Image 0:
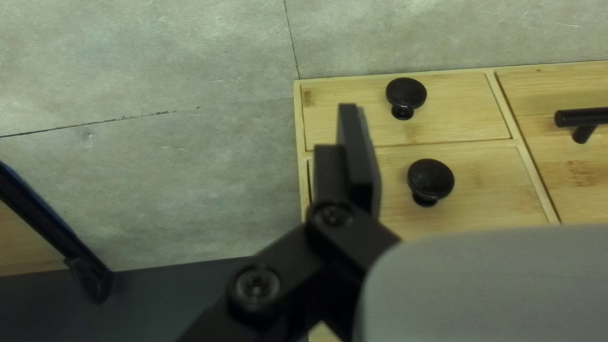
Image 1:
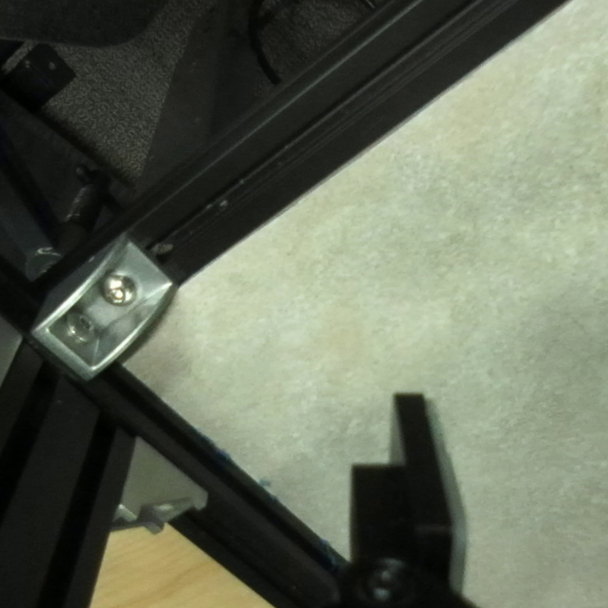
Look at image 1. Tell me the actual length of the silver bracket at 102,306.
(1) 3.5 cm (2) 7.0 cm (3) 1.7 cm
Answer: (1) 3.5 cm
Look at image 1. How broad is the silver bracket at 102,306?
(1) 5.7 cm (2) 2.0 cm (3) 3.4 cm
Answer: (2) 2.0 cm
